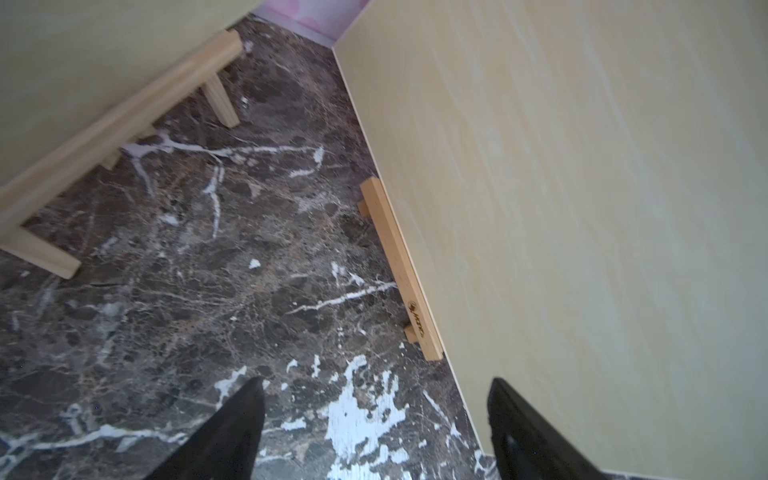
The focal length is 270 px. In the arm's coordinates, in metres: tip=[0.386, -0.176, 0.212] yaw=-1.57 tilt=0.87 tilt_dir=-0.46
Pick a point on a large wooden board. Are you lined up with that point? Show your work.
Large wooden board: at (566, 127)
Where the gripper would land if lowered straight down: (282, 347)
Offset right in the image ≈ 0.144 m
Offset up in the image ≈ 0.144 m
Image right, in the arm's axes = (cos(yaw), sin(yaw)) = (cos(-1.57), sin(-1.57)) = (0.001, -1.000)
Image up, in the arm's axes = (-sin(yaw), cos(yaw)) = (1.000, 0.001)
Move = offset right × image right + offset up × image up = 0.144 × (0.001, -1.000) + 0.144 × (1.000, 0.001) = (0.144, -0.144) m
Target = tip + move = (0.386, -0.176) + (0.144, -0.144) = (0.530, -0.320) m
Distance to move = √(0.144² + (-0.144)²) = 0.204 m
Lined up (within 0.02 m)? 0.204 ≥ 0.02, so no
